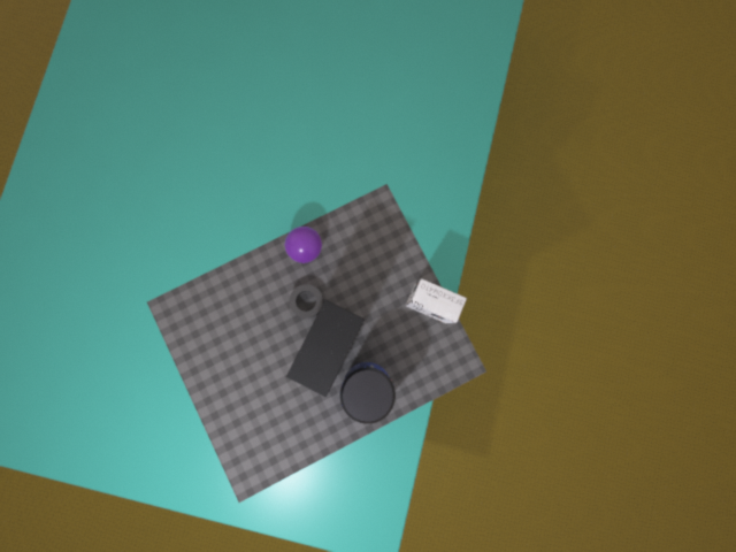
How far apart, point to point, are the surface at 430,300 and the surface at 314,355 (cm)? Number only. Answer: 18
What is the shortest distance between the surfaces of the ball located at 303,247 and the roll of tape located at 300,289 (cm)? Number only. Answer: 3
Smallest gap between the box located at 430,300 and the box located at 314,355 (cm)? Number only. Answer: 7
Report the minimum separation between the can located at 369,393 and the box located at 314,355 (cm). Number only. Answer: 1
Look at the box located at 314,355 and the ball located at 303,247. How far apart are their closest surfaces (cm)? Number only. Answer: 7
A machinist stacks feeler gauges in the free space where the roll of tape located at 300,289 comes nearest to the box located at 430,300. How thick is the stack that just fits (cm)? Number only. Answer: 13
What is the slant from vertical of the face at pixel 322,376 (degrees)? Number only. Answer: 90
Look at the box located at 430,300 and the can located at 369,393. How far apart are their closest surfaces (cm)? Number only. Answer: 10
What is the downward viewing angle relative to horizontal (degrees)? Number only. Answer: 83
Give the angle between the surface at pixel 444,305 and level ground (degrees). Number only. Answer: 0
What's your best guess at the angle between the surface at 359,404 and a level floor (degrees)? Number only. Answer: 0
